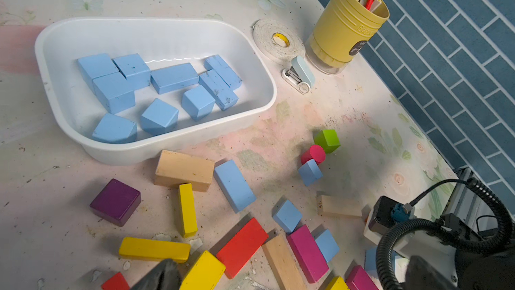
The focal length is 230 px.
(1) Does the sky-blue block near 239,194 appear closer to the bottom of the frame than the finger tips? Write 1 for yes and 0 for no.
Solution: 0
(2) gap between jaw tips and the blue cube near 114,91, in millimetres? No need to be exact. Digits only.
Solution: 281
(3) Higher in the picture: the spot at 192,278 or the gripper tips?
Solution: the gripper tips
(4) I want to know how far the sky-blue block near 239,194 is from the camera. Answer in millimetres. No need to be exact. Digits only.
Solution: 295
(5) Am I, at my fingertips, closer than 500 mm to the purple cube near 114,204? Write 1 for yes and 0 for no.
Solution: 1
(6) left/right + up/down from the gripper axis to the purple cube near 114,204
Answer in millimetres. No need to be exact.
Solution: left 167; down 72
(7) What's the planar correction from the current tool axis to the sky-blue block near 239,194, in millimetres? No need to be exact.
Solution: left 65; down 116
